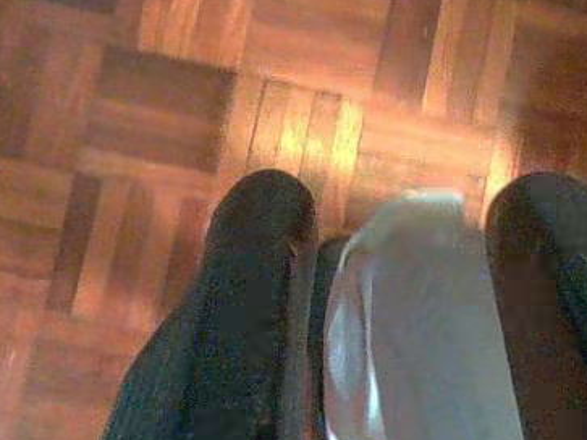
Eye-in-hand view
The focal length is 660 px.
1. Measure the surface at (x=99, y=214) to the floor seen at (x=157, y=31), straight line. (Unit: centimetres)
They're about 17.9 cm apart.
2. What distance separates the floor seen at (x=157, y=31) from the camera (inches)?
The camera is 24.5 in from the floor seen at (x=157, y=31).
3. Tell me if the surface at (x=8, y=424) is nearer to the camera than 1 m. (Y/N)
Y
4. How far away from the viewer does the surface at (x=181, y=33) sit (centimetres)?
62.2 cm, roughly.
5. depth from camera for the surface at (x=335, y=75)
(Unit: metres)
Approximately 0.619 m.
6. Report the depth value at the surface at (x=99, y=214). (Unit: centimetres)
Depth: 62.2 cm.
